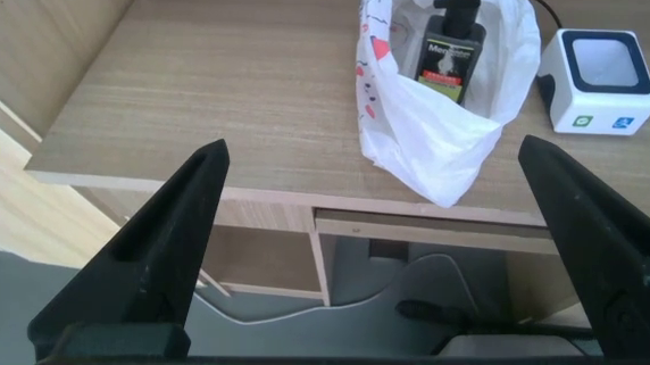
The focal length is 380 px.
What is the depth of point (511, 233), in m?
0.46
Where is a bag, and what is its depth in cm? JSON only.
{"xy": [430, 139], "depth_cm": 31.7}
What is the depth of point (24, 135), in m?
0.45
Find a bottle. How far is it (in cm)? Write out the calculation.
Location: (455, 35)
Edges: (425, 36), (479, 52)
Size in the image = sqrt((479 - 425)^2 + (52 - 36)^2) = 56 px
True size: about 5.7 cm
Depth = focal length * true size / size in the image = 380 * 5.7 / 56 = 38.7 cm
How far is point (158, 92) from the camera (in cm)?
47.1
